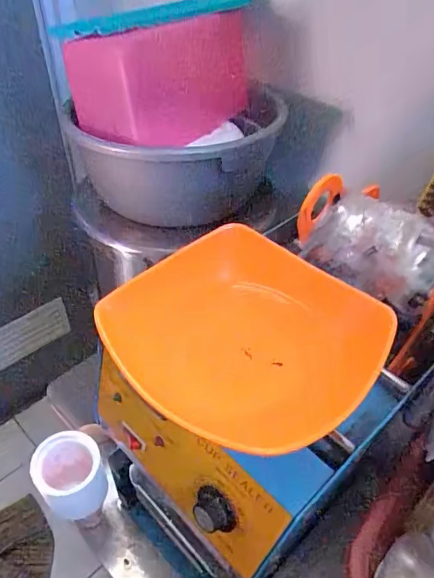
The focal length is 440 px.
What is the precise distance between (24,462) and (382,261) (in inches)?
49.56

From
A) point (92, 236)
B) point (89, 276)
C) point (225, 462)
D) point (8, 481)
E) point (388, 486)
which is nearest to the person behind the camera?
point (225, 462)

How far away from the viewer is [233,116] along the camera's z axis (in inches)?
26.46

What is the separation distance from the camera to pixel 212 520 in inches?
11.94

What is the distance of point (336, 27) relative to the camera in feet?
1.732

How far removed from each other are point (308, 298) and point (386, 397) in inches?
3.97

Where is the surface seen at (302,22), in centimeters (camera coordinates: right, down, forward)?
(8.7, -27.4, 49.5)

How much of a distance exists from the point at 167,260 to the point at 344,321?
0.137m

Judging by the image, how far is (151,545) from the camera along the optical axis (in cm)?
52.6

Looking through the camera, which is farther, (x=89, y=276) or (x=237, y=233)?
(x=89, y=276)

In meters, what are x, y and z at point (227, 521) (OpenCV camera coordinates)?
(0.008, 0.167, 0.301)

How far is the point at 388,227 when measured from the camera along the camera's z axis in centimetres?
40.8

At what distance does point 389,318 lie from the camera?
0.302 m

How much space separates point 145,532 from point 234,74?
592 mm

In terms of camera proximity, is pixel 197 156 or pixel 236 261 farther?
pixel 197 156

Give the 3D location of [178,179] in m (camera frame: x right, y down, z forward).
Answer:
(-0.048, -0.134, 0.564)

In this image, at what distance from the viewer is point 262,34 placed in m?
0.508

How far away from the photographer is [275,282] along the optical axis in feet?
1.163

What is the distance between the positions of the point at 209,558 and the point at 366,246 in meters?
0.306

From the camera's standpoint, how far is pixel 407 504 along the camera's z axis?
328 millimetres

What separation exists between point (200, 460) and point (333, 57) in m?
0.507

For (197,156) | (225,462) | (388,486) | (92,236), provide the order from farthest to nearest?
(92,236) > (197,156) > (388,486) > (225,462)
